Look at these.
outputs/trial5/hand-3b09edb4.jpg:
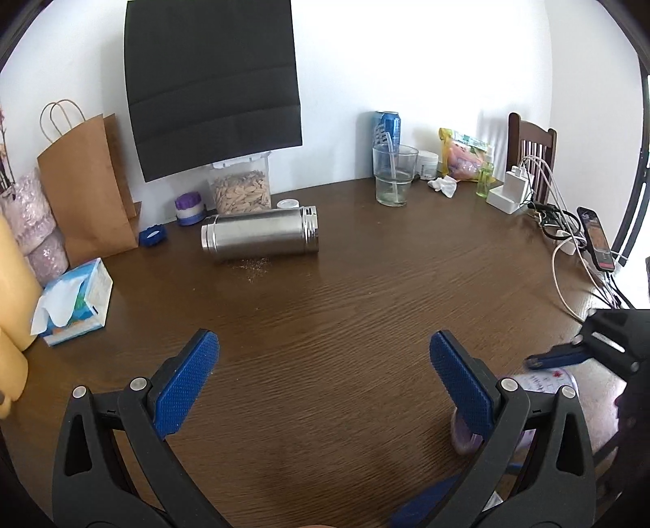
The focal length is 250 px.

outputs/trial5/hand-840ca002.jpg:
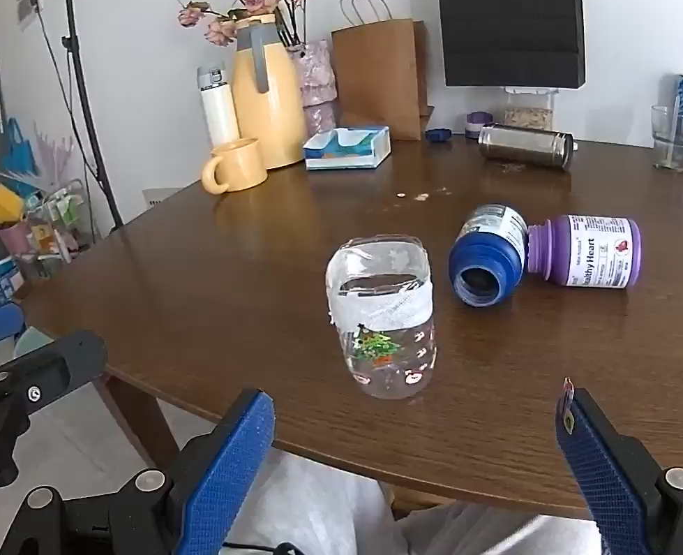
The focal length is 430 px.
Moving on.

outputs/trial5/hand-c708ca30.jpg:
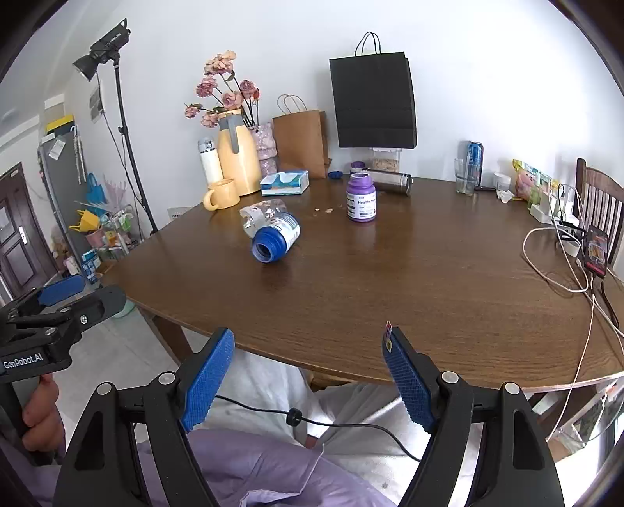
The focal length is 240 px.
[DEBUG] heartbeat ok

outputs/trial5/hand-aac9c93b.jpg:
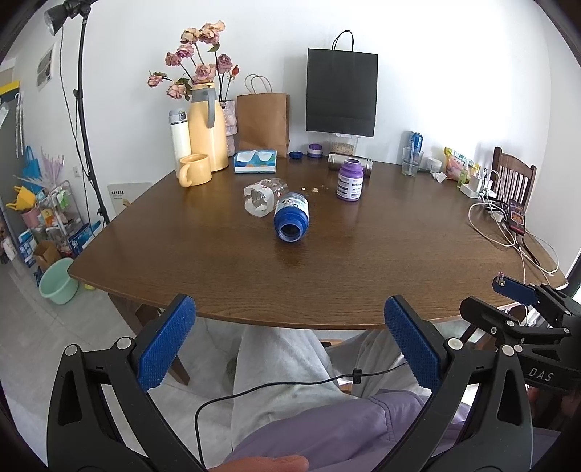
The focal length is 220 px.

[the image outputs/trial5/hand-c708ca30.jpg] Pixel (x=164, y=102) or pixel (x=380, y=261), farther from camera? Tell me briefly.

Comparing pixel (x=164, y=102) with pixel (x=380, y=261), the object at greater depth is pixel (x=164, y=102).

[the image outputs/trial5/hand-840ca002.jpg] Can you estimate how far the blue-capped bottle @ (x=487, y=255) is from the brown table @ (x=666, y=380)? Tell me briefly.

distance from the brown table @ (x=666, y=380) to the blue-capped bottle @ (x=487, y=255) is roughly 179 millimeters

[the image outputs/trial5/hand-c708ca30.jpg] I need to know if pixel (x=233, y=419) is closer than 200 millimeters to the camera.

No.

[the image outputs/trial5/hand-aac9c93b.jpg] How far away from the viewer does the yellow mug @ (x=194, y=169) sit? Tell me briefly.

The z-distance from the camera to the yellow mug @ (x=194, y=169) is 614 millimeters.

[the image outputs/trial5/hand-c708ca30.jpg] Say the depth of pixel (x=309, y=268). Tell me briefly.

Pixel (x=309, y=268) has a depth from the camera of 418 millimeters.

